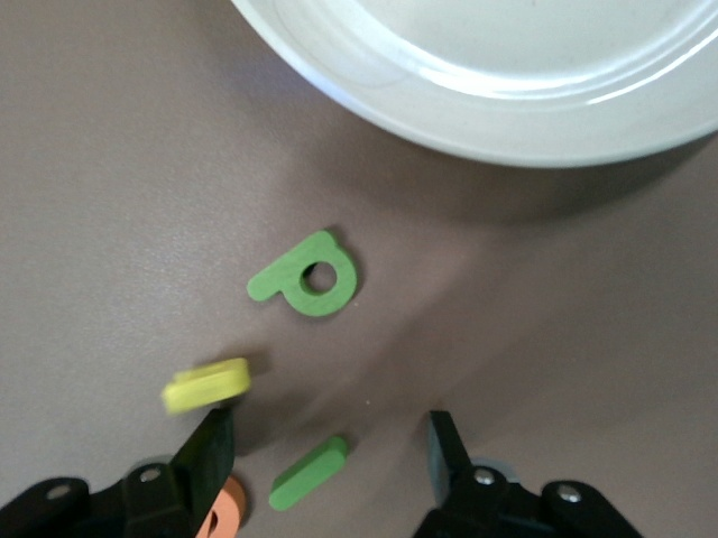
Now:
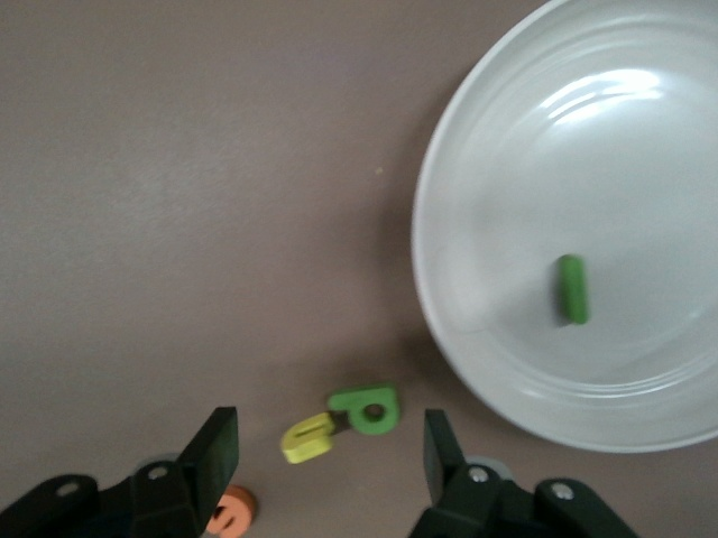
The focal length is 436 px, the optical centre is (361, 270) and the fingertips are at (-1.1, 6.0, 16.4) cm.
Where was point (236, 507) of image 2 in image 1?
[221, 502]
